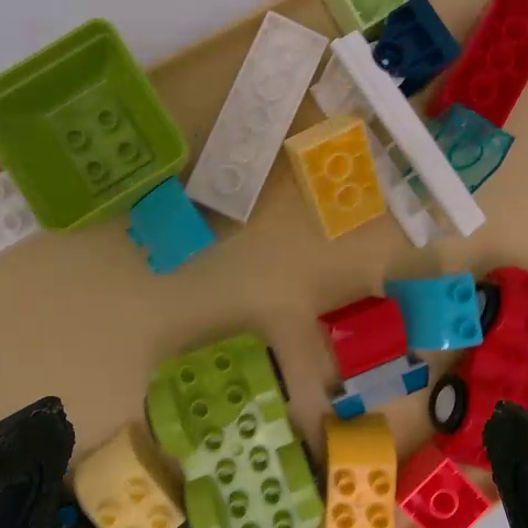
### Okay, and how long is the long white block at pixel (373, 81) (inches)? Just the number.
3.8

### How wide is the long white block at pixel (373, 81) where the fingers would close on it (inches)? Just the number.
0.5

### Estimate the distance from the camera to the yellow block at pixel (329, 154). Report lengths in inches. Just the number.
7.3

